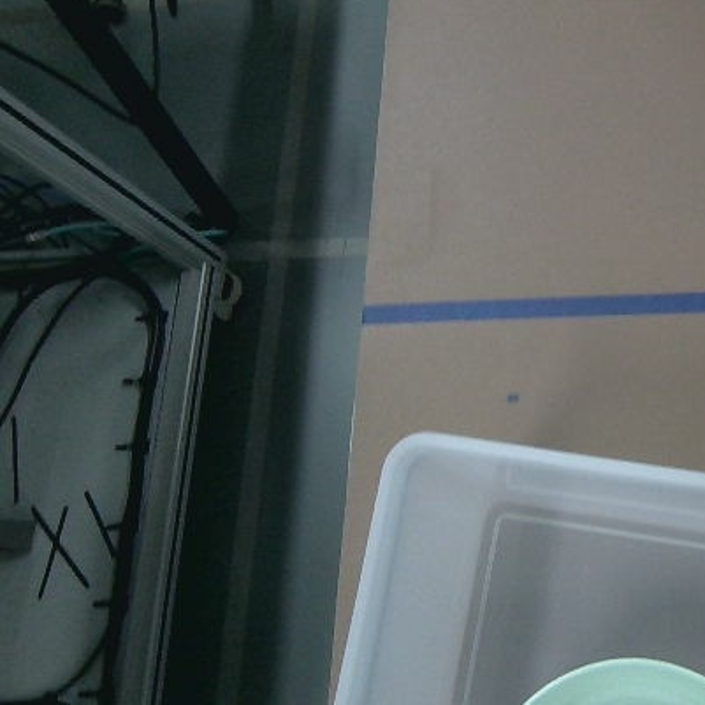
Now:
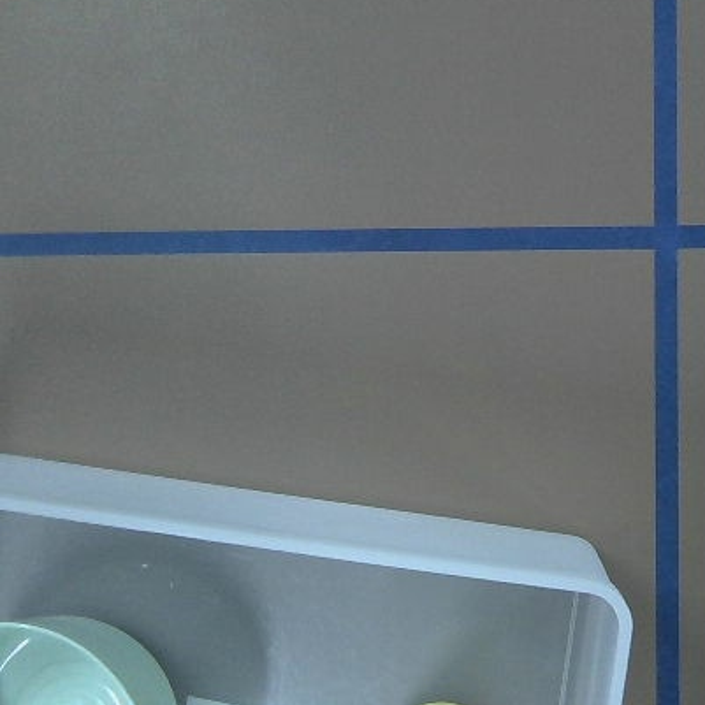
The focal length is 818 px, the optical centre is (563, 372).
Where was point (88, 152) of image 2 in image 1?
[675, 189]
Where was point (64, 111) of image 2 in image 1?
[652, 155]
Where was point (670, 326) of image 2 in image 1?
out of view
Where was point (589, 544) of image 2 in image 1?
out of view
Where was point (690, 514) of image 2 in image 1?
out of view
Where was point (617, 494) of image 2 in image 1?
out of view
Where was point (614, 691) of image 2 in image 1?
out of view
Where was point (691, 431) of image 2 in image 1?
out of view
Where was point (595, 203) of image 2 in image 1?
out of view
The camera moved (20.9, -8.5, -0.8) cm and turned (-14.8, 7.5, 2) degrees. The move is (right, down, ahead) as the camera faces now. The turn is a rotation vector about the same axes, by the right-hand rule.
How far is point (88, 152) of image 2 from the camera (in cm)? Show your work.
Same point in image 1: (675, 189)
Lens distortion: small
Without the rotation = (675, 189) rotated by (14.8, -7.5, -2) degrees = (561, -52)
Parallax in x = 561 - 88 = 473 px
Pixels from centre = 561 - 563 = -2 px
Depth = (focal length * move right - pixels from centre * move ahead) / parallax = (818 * 20.9 - (-2) * (-0.8)) / 473 = (17096.2 - 1.6) / 473 = 17094.6 / 473 = 36.1 cm
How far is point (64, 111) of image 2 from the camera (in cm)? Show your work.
Same point in image 1: (652, 155)
Lens distortion: small
Without the rotation = (652, 155) rotated by (14.8, -7.5, -2) degrees = (535, -93)
Parallax in x = 535 - 64 = 471 px
Pixels from centre = 535 - 563 = -28 px
Depth = (focal length * move right - pixels from centre * move ahead) / parallax = (818 * 20.9 - (-28) * (-0.8)) / 471 = (17096.2 - 22.4) / 471 = 17073.8 / 471 = 36.3 cm
